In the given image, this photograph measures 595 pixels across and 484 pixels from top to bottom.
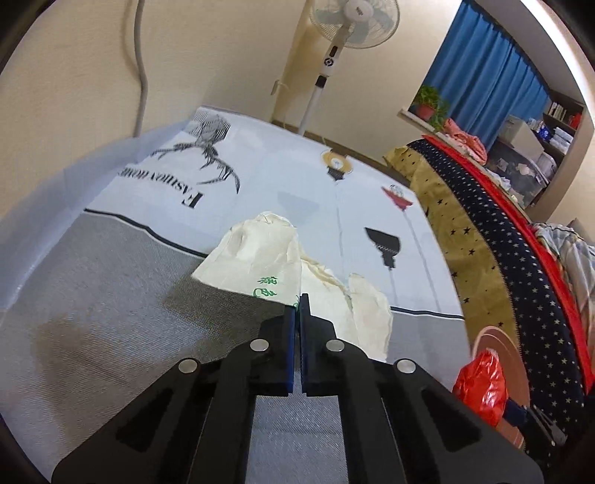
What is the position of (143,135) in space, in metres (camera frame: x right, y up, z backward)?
(-0.206, 0.144, -0.231)

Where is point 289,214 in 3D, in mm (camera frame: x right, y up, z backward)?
(-9, 33, -263)

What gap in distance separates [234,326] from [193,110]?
1.293 ft

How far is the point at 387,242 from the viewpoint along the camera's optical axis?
0.289m

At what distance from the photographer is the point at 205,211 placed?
0.219 m

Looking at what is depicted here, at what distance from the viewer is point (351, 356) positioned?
0.232 feet

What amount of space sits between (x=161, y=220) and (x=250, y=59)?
0.565 meters

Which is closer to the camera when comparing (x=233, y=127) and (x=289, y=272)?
(x=289, y=272)

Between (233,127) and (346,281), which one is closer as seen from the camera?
(346,281)

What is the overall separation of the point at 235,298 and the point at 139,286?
7.7cm

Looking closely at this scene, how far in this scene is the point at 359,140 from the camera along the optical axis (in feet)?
4.459

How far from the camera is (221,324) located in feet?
0.489

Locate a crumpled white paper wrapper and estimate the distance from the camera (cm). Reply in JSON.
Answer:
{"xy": [260, 256], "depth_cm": 14.4}

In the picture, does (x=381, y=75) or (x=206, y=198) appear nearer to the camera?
(x=206, y=198)

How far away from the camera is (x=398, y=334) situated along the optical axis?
193 millimetres

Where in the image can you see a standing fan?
[353, 22]

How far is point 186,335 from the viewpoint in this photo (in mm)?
134

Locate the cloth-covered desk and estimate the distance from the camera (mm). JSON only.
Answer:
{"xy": [111, 298], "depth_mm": 124}

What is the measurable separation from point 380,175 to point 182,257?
0.393m

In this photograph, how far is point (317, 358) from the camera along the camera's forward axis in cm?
7.5
